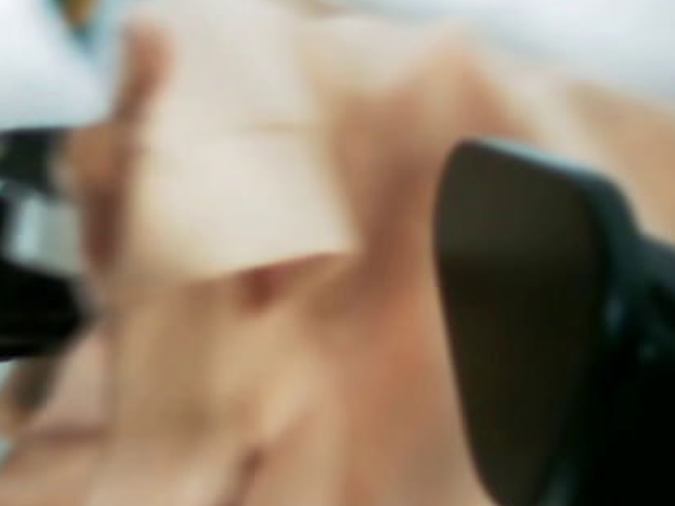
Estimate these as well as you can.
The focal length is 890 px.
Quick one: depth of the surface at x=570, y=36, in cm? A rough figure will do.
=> Roughly 25cm
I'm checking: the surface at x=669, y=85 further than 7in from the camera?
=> Yes
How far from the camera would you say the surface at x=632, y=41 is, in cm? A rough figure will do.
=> Roughly 25cm
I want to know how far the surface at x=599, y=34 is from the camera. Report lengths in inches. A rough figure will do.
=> Roughly 10in
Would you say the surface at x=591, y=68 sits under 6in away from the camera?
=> No
